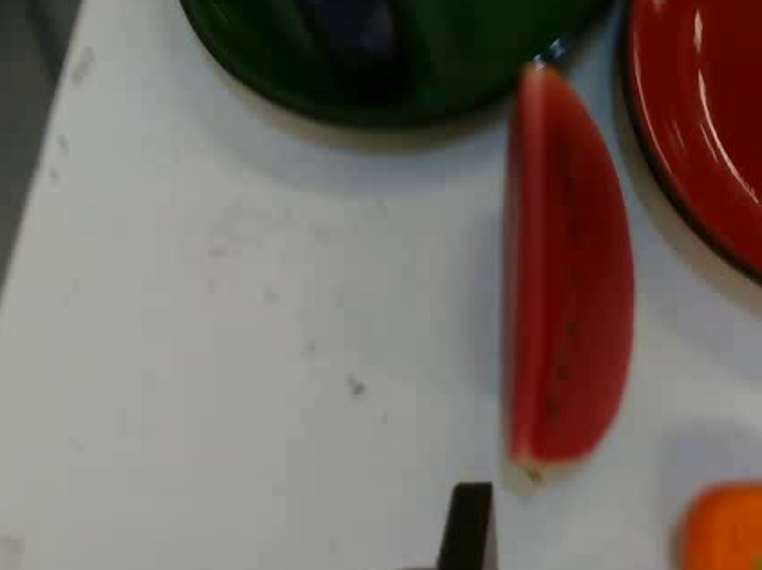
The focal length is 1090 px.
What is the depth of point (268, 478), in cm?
47.8
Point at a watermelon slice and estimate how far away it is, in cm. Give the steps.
Position in the image: (565, 270)
Opposite edges: (566, 462), (571, 88)
Apparent size = √((571 − 566)² + (462 − 88)²) = 374 px
Physical size ≈ 14.2 cm
Depth = focal length × physical size ÷ apparent size = 1090 × 14.2 ÷ 374 = 41.4 cm
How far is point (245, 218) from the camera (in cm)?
50.7
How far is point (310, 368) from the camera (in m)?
0.485
